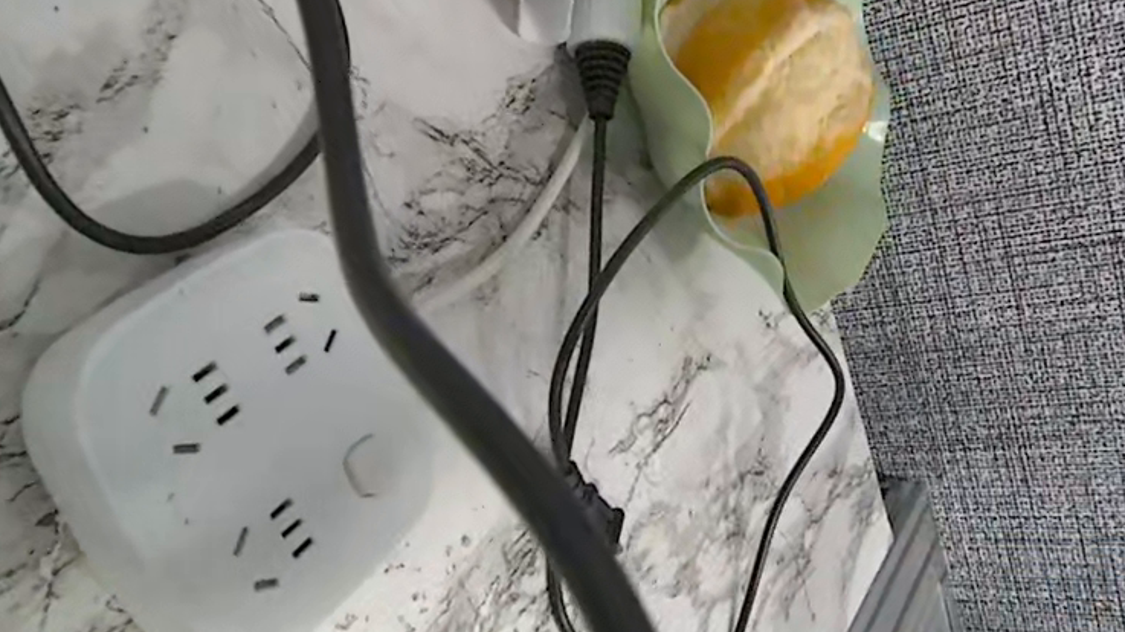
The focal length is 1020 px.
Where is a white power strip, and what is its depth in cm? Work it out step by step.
Pixel: (229, 432)
Endpoints: (142, 287), (332, 614)
Size in the image = sqrt((332 - 142)^2 + (614 - 287)^2) = 378 px
True size: about 9.9 cm
Depth = focal length * true size / size in the image = 1020 * 9.9 / 378 = 26.7 cm
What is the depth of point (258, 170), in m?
0.32
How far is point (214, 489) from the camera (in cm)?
26.5
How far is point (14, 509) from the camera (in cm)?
25.2
